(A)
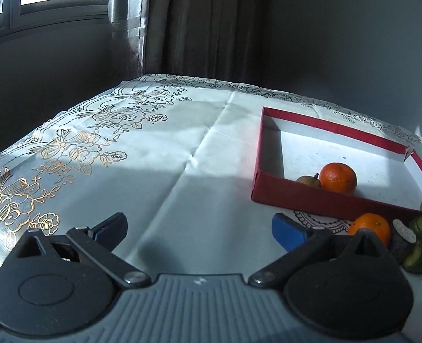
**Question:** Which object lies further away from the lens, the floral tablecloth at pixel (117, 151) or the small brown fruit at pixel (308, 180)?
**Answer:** Looks like the floral tablecloth.

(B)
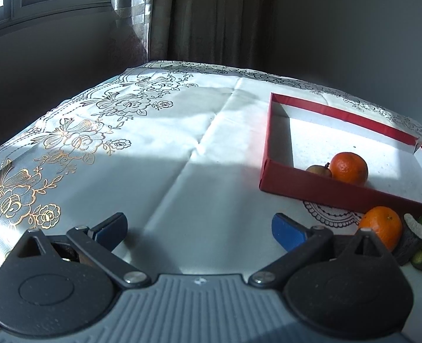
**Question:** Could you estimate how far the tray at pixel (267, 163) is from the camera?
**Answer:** It's roughly 178 mm from the lens.

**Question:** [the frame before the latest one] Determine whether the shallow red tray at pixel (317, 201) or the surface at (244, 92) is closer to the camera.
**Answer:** The shallow red tray at pixel (317, 201) is nearer the lens.

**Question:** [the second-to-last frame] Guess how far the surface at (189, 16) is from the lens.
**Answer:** It's about 626 mm away.

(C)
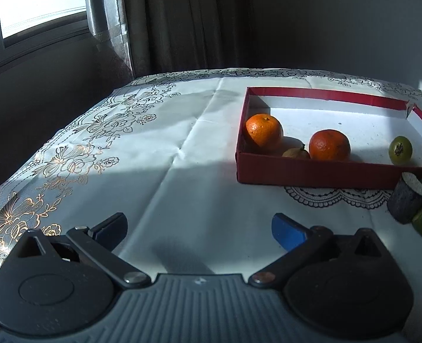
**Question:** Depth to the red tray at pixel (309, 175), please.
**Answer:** Somewhere near 181 mm.

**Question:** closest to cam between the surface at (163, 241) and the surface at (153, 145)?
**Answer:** I'd say the surface at (163, 241).

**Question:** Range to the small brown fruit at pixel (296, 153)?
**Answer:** Its depth is about 189 mm.

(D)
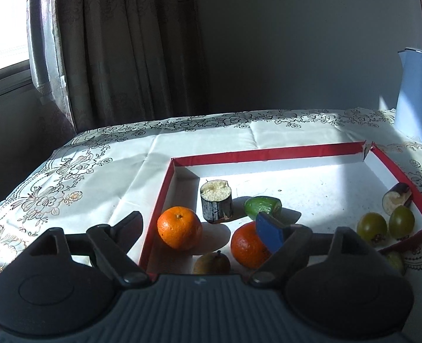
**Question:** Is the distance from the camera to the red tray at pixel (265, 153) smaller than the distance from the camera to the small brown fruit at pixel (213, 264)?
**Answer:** No

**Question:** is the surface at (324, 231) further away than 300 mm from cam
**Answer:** No

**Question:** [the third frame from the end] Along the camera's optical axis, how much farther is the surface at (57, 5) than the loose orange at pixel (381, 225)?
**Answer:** Close to 275 mm.

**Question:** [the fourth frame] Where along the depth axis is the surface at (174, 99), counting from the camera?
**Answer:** I'd estimate 1078 mm.

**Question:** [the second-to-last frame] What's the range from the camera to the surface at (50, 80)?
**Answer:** Roughly 538 mm.

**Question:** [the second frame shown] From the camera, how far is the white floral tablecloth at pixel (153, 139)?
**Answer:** 247 mm, roughly.

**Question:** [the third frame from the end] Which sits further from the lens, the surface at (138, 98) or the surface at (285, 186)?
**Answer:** It would be the surface at (138, 98).

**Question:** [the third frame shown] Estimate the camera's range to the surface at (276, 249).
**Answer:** Maybe 146 mm.

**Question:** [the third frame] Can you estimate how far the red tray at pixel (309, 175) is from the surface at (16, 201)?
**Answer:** They're about 341 mm apart.

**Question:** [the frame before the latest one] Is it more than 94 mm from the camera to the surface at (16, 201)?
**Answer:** Yes

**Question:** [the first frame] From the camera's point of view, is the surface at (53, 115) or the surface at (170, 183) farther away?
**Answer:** The surface at (53, 115) is the farther one.

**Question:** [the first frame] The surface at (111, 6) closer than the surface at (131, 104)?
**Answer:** No

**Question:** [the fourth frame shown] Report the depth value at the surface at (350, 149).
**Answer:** Roughly 294 mm.

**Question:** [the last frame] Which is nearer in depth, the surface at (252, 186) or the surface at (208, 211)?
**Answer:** Pretty sure it's the surface at (208, 211).

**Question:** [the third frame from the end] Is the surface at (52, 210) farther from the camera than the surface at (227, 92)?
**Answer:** No

